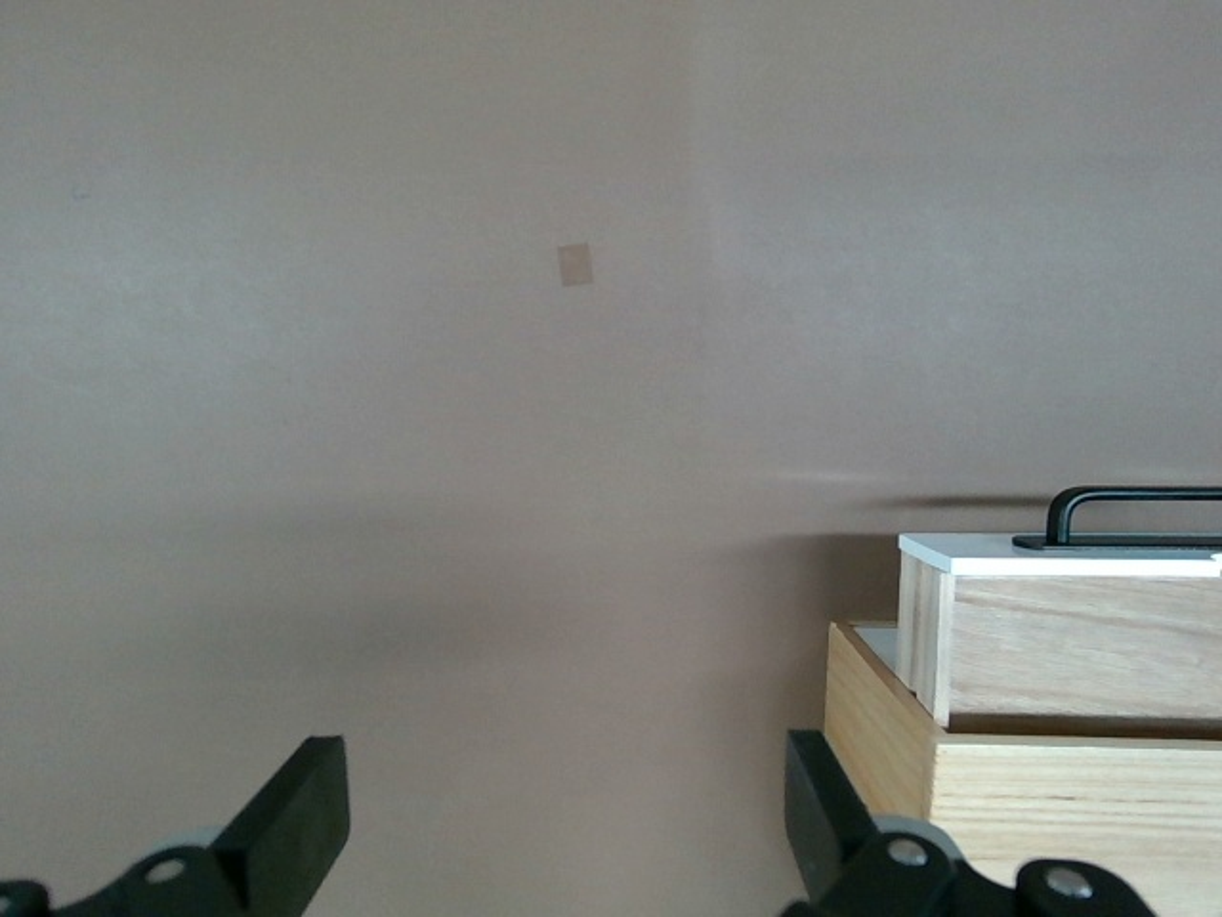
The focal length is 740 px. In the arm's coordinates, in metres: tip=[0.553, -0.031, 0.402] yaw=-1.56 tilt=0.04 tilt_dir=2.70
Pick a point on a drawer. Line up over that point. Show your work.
Drawer: pixel (1068, 640)
Where the gripper would land: (613, 481)
Error right in the picture ~ 0.253 m
Error up in the picture ~ -0.069 m
Picture right, in the arm's axes = (cos(yaw), sin(yaw)) = (cos(-1.56), sin(-1.56)) = (0.011, -1.000)
Picture up, in the arm's axes = (-sin(yaw), cos(yaw)) = (1.000, 0.011)
Move = error right * picture right + error up * picture up = 0.253 * (0.011, -1.000) + (-0.069) * (1.000, 0.011) = (-0.066, -0.254) m
Target = tip + move = (0.553, -0.031) + (-0.066, -0.254) = (0.487, -0.285) m
Distance to move = sqrt((-0.066)**2 + (-0.254)**2) = 0.262 m
Lined up to begin with (within 0.02 m)? 0.262 >= 0.02, so no
